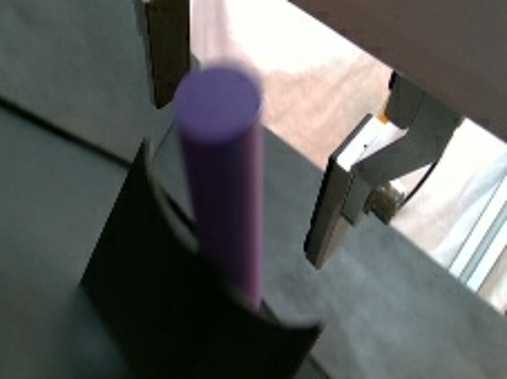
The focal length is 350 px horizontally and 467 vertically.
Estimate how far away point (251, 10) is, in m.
0.71
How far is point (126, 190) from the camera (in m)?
0.20
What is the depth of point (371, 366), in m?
0.35
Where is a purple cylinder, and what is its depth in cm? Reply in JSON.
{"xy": [217, 110], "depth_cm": 12.1}
